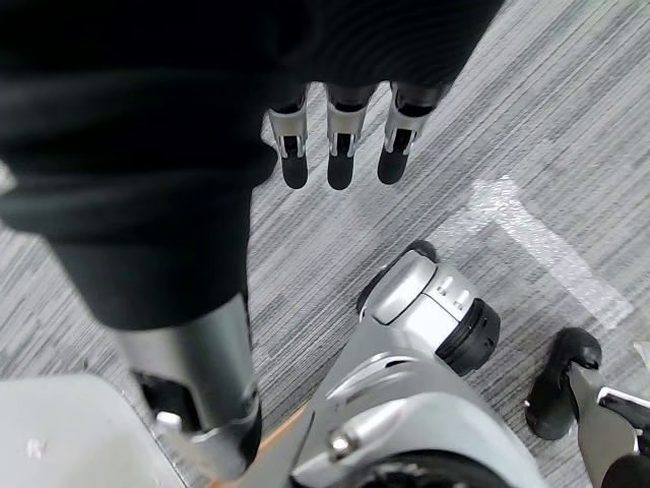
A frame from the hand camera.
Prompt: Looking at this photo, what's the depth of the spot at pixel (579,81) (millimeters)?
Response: 540

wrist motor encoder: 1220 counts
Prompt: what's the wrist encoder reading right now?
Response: 1220 counts

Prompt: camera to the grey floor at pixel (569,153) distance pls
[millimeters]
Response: 542

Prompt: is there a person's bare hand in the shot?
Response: No, there's no bare human hand in view.

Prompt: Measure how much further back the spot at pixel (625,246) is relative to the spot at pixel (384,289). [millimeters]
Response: 250

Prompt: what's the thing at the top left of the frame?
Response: black robotic hand with silver finger parts

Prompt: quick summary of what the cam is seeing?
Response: A black and silver robotic hand is held over a grey streaked floor, with a grey wheeled base below it and some clear tape stuck to the floor.

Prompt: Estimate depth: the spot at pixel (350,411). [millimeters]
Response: 143

